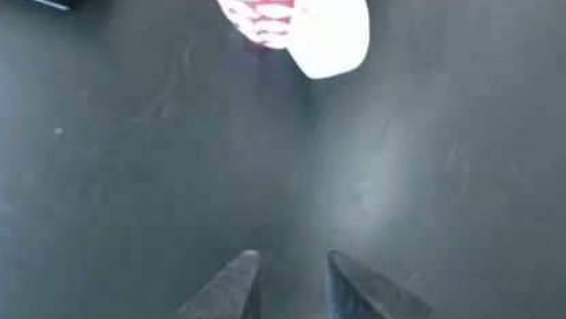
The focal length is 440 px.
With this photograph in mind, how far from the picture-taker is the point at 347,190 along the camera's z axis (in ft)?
0.76

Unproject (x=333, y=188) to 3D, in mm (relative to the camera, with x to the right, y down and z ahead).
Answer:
(26, 16, 232)

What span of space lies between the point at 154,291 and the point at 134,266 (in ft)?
0.06

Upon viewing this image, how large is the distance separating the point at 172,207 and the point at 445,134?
0.15 meters

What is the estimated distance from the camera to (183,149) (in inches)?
9.18

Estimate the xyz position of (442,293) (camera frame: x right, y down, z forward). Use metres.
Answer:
(0.081, 0.069, 0.226)

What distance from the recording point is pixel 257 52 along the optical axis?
0.24 meters

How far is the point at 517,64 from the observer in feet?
0.80

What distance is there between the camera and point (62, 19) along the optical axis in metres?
0.24

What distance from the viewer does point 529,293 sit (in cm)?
22.7

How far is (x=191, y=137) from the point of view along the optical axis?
0.23m

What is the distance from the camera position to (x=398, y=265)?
0.747ft

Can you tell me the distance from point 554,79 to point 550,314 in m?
0.12

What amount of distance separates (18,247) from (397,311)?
22.2 centimetres

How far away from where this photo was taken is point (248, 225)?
0.750 ft

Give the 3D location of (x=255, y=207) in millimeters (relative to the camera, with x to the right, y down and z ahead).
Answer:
(-15, 26, 230)

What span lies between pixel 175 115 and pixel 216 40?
0.152ft

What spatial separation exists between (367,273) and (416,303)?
0.68 inches
